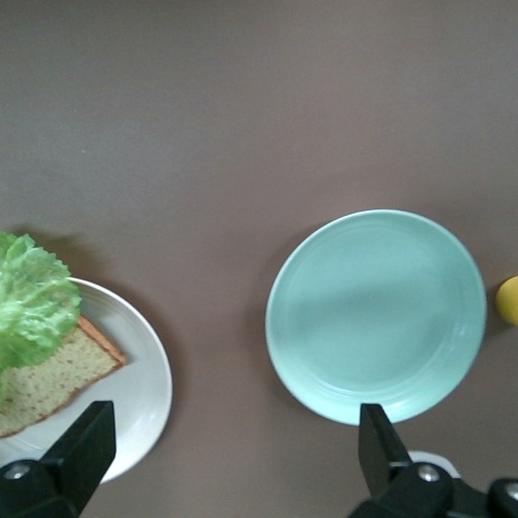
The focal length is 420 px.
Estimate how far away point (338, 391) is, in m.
0.39
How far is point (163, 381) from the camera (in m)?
0.37
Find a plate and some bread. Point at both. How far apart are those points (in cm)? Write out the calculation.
Plate: at (378, 304), depth ≈ 38.8 cm
Bread: at (37, 391), depth ≈ 35.4 cm
Gap across the image ≈ 30.8 cm
Depth gap = 38.8 - 35.4 = 3.4 cm
Distance = √(gap across the image² + depth gap²) = √(30.8² + 3.4²) = 31.0 cm
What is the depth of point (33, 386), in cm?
35.2
